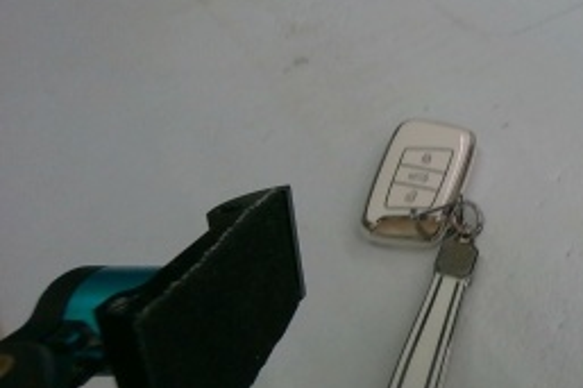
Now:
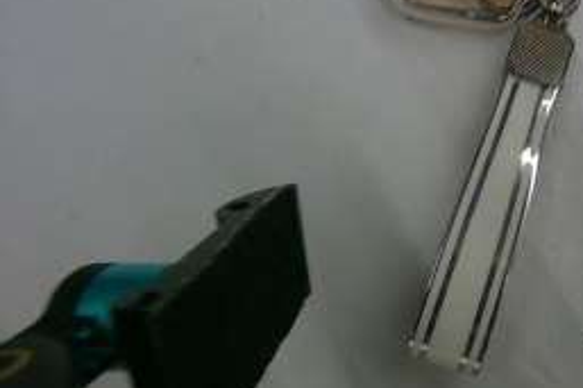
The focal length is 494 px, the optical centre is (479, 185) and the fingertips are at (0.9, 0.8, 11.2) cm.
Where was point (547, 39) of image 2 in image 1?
[461, 250]
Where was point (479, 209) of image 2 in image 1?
[415, 356]
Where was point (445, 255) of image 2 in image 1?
out of view
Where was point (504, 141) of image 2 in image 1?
[432, 314]
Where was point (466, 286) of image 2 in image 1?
out of view
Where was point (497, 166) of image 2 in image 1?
[428, 329]
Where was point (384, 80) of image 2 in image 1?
[355, 283]
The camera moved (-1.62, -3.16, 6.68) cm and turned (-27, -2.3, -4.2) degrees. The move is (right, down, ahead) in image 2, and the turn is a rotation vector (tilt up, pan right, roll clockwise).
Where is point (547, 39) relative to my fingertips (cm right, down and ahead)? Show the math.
In image 1: (461, 250)
Lens distortion: small
Corrected for the turn = (461, 250) rotated by (27, 2.3, 4.2) degrees = (485, 9)
Disparity in x = 485 - 547 = -62 px
Pixels from centre = 485 - 479 = 6 px
Depth = (focal length * move right - pixels from centre * move ahead) / disparity = (494 * (-1.62) - 6 * 6.68) / (-62) = (-800.28 - 40.08) / (-62) = -840.36 / (-62) = 13.6 cm
Right of the camera = (x - centre x) * depth / focal length = (547 - 479) * 13.6 / 494 = 1.9 cm
Down from the camera = (y - centre y) * depth / focal length = (39 - 185) * 13.6 / 494 = -4.0 cm
Offset = (right, down, depth) - fingertips = (1.9, -4.0, 13.6) - (0.9, 0.8, 11.2) = (1.0, -4.8, 2.4) cm
Would closing now pinch that exact spot? no
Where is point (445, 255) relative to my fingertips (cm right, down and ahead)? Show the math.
In image 1: out of view, so can't triangulate
Depth ≈ 11.9 cm
Right of the camera = (x - centre x) * depth / focal length = (445 - 479) * 11.9 / 494 = -0.8 cm
Down from the camera = (y - centre y) * depth / focal length = (255 - 185) * 11.9 / 494 = 1.7 cm
Offset = (right, down, depth) - fingertips = (-0.8, 1.7, 11.9) - (0.9, 0.8, 11.2) = (-1.7, 0.9, 0.7) cm
Would closing now pinch that exact spot? maybe
